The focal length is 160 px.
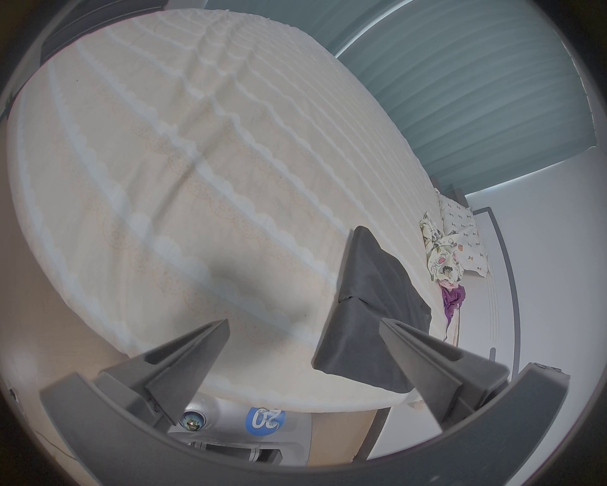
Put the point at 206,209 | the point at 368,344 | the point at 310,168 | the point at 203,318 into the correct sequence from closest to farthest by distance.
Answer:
the point at 203,318 < the point at 206,209 < the point at 368,344 < the point at 310,168

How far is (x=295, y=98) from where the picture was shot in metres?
0.256

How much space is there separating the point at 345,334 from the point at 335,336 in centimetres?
1.1

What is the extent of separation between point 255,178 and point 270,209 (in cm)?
3.9

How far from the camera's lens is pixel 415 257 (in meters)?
0.412

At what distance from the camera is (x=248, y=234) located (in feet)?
0.494

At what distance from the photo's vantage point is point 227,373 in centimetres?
10.8

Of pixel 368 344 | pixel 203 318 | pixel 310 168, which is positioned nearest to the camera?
pixel 203 318

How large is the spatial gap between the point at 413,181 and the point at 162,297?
89.2 cm

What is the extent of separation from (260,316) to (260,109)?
10.55 inches

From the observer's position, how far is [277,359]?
13.7 centimetres

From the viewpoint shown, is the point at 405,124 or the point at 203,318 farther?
the point at 405,124

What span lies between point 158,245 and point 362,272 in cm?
22.2

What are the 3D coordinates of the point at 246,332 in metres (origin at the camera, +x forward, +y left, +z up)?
(0.127, 0.049, -0.078)

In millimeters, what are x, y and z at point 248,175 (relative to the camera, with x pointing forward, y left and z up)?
(164, 57, 72)

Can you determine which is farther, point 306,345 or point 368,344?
point 368,344

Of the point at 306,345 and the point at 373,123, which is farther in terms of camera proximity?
the point at 373,123

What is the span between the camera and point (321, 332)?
0.174m

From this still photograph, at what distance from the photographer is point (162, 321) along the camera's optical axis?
91 mm

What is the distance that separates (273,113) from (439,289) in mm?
849

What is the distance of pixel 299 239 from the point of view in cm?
18.6

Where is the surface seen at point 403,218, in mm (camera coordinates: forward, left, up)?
(413, -283, 67)

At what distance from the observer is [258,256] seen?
0.498ft
